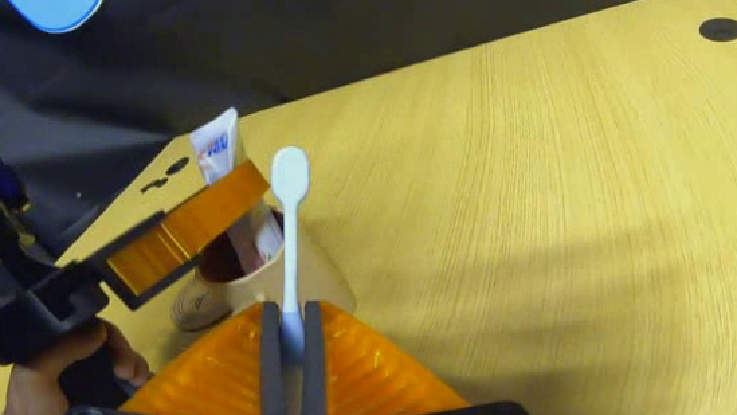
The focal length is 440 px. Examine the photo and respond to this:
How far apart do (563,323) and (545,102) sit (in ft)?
0.80

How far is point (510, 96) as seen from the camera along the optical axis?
41.4cm

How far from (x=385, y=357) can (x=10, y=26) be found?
89.3 cm

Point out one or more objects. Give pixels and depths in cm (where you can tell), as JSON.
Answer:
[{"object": "cup", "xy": [230, 277]}, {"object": "toothbrush", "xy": [289, 227], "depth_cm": 15.5}]

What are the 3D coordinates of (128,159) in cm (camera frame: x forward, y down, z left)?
(83.4, -10.3, 51.8)

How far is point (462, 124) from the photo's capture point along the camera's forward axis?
16.53 inches

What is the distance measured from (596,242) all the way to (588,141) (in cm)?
10.9

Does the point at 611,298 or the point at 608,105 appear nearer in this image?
the point at 611,298

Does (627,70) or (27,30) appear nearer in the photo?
(627,70)

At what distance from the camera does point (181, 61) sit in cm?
59.4

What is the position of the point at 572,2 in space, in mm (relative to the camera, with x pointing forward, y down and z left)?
(412, -247, -252)

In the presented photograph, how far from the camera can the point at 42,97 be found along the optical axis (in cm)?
69.4

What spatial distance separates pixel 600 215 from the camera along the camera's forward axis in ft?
0.88

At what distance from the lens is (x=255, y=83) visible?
621 millimetres

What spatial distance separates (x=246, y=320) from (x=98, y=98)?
0.77 meters

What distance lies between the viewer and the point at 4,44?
57.7 cm

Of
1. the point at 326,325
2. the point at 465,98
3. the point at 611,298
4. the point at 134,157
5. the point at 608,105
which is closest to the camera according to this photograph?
the point at 326,325

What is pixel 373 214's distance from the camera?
385mm
